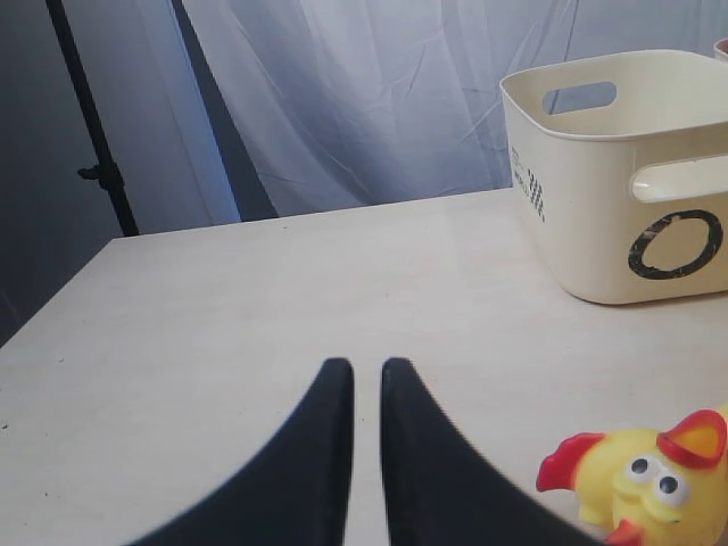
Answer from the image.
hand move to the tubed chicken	right: 11.6 cm, down: 10.0 cm, forward: 8.1 cm
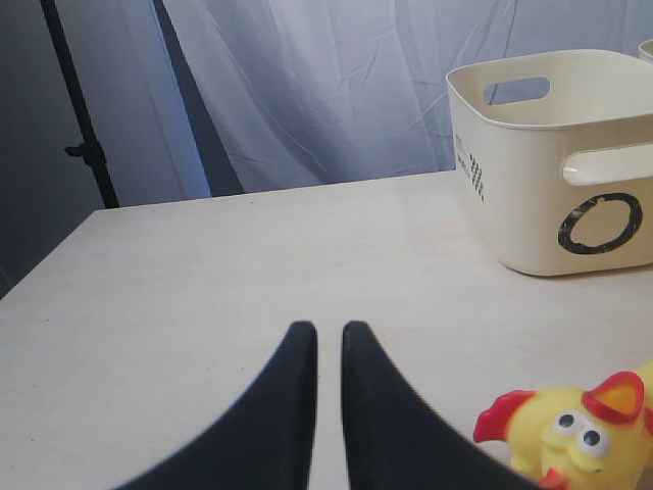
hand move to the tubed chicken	right: 11.2 cm, down: 10.3 cm, forward: 8.3 cm
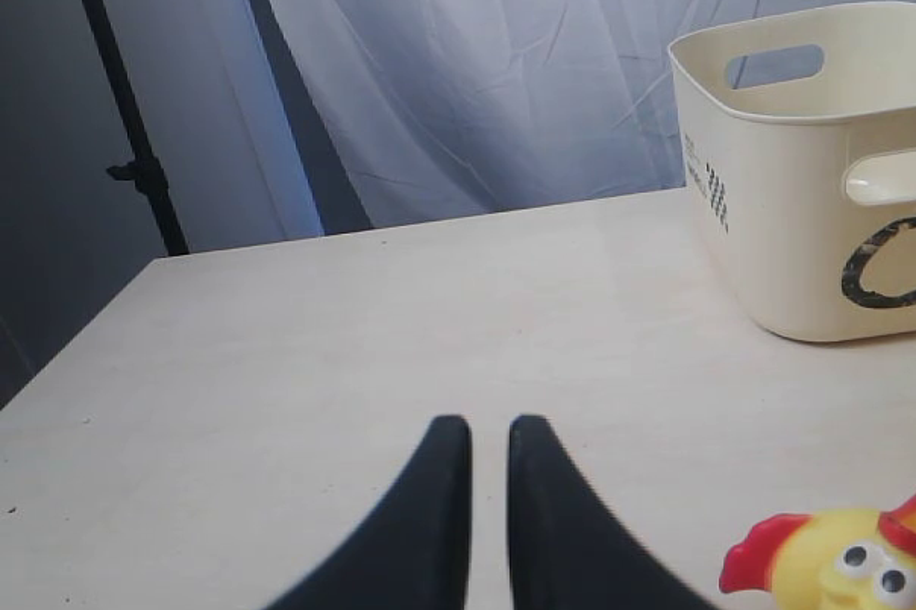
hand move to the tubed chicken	right: 11.6 cm, down: 10.0 cm, forward: 8.2 cm
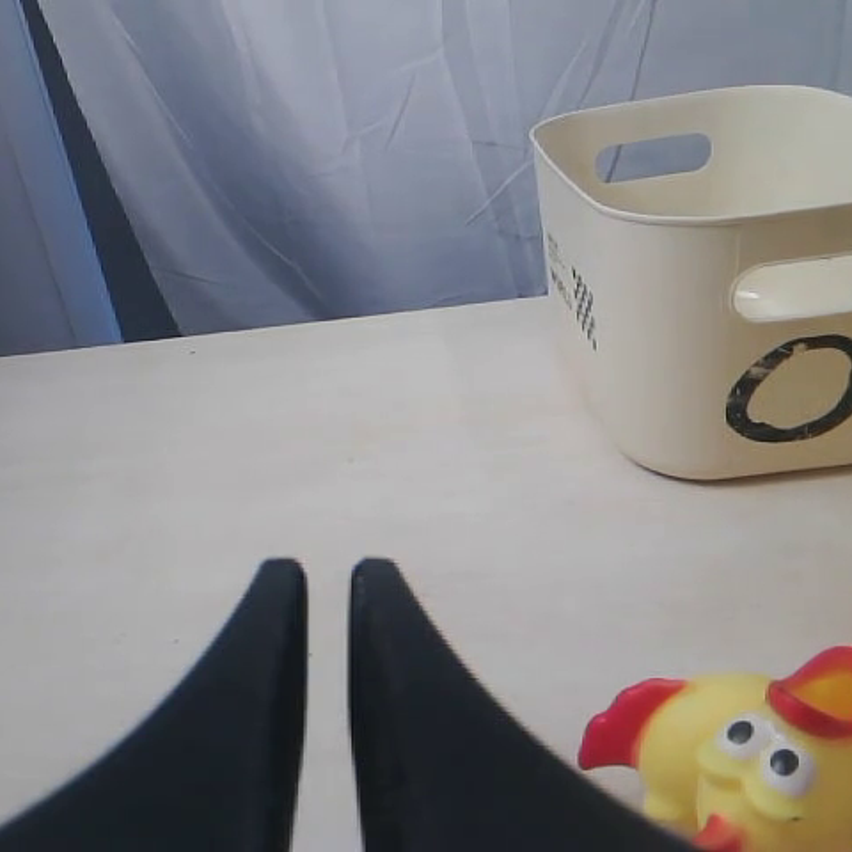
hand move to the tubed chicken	right: 11.2 cm, down: 10.3 cm, forward: 8.3 cm
